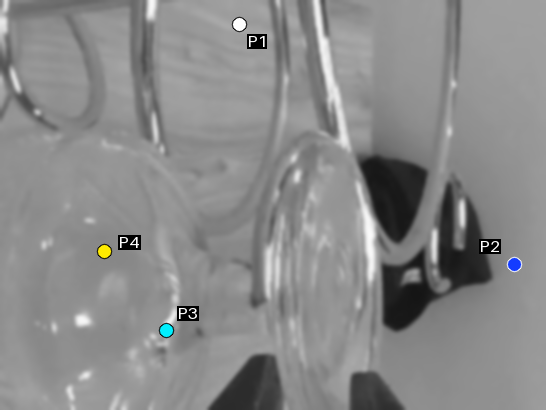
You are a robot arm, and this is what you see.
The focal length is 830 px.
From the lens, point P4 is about 148 millimeters away.
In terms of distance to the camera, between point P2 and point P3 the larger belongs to point P2.
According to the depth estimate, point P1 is 603 millimeters from the camera.
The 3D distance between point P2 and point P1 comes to 392 millimeters.
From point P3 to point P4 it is 18 millimeters.
